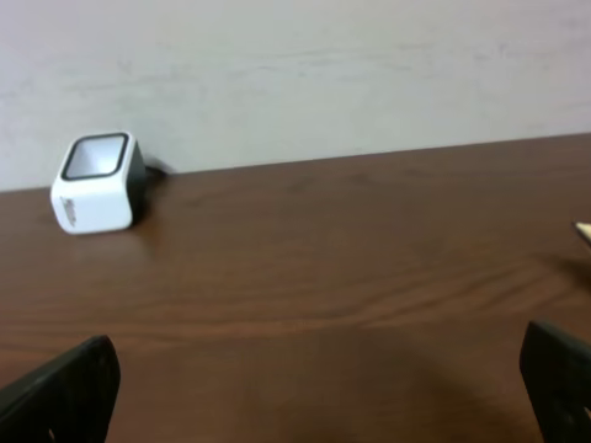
Given the scanner at 97,183 and the spot at 344,43, the farther one from the lens is the spot at 344,43.
Given the spot at 148,244 and the spot at 237,352, the farther one from the lens is the spot at 148,244.
Given the spot at 147,154 and the spot at 569,308, the farther one from the lens is the spot at 147,154.
Given the spot at 187,21 and the spot at 214,415, the farther one from the lens is the spot at 187,21.
The Euclidean distance from the spot at 237,352 to the scanner at 97,183 measures 26.4 centimeters.
